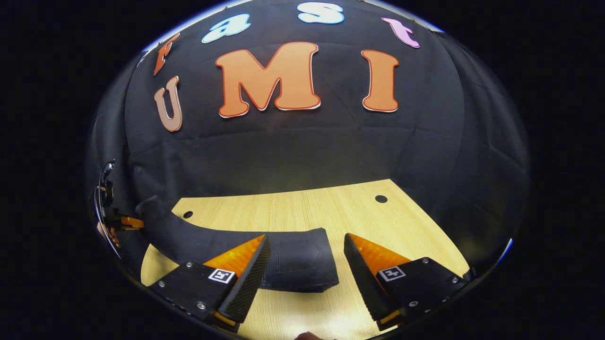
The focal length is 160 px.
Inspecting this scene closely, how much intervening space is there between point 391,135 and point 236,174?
69.5 cm

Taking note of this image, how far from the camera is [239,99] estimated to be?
427mm

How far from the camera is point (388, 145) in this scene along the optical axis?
579 millimetres

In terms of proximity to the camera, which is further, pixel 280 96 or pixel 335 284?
pixel 280 96

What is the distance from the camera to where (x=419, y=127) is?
0.521 metres

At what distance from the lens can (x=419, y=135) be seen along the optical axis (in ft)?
1.798

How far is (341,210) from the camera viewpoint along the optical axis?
543mm

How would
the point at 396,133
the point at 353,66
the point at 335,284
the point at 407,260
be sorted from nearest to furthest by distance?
the point at 407,260
the point at 335,284
the point at 353,66
the point at 396,133

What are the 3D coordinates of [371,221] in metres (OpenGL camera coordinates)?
(0.238, -0.186, -0.471)

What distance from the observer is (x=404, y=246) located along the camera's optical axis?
34.1 centimetres

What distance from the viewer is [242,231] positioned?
18.21 inches

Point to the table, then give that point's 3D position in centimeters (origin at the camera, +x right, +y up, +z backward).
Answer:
(307, 208), at (1.6, -14.8, -57.4)

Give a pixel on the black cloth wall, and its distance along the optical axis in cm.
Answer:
(307, 151), 56.9 cm

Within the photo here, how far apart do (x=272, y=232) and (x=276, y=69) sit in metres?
0.608

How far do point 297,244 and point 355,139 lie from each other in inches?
18.27

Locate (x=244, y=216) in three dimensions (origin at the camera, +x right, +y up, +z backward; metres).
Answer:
(-0.231, -0.188, -0.547)

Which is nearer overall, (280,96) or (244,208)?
(280,96)

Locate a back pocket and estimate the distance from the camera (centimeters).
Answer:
(298,259), 32.8 centimeters

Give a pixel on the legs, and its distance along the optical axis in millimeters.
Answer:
(189, 236), 409 millimeters

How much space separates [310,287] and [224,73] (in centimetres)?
74.8

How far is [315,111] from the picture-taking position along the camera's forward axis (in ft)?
1.553
